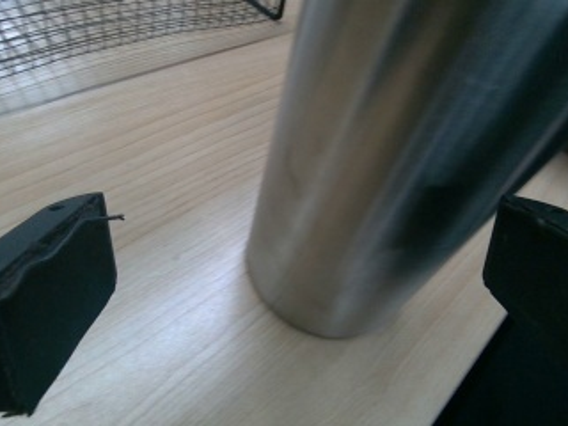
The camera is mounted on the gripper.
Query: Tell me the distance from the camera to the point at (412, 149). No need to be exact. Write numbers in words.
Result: eleven centimetres
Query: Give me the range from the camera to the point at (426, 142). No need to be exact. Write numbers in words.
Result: ten centimetres
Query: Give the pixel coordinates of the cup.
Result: (394, 167)
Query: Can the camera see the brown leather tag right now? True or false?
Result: false
